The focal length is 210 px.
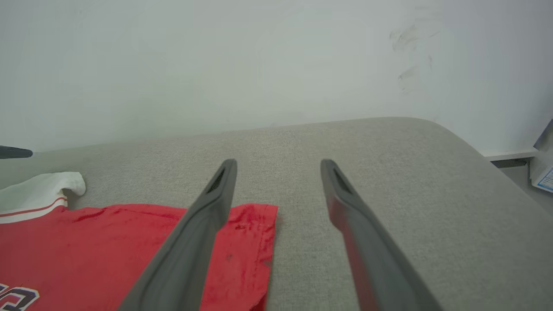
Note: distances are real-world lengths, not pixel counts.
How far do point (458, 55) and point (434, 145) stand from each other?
1.121 feet

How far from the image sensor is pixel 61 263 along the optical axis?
207mm

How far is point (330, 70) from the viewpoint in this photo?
20.31 inches

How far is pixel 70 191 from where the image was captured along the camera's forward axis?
301 millimetres

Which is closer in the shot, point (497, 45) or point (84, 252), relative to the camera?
point (84, 252)

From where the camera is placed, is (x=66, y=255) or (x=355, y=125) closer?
(x=66, y=255)

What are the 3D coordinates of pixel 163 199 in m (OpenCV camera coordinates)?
(-0.145, 0.061, 0.270)

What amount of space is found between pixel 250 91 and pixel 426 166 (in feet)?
1.357

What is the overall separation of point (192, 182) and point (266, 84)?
1.104ft

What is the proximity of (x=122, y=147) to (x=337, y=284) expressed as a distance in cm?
44.3

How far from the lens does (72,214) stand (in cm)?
25.1

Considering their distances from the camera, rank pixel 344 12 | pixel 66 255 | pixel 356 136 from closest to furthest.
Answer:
pixel 66 255 < pixel 356 136 < pixel 344 12

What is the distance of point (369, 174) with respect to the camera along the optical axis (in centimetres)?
27.5

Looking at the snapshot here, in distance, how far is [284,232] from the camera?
21.8 cm

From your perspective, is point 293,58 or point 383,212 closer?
point 383,212

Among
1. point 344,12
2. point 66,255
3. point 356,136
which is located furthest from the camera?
point 344,12

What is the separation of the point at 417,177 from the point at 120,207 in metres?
0.374

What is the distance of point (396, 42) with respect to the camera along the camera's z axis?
0.478 m

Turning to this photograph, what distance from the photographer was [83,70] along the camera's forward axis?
50.8 centimetres

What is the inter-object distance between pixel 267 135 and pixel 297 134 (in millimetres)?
55

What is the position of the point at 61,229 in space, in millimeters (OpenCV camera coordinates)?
(-257, 92, 240)

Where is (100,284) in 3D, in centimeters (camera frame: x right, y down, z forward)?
(-16.5, 12.5, 18.9)

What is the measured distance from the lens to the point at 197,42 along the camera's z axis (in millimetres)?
476
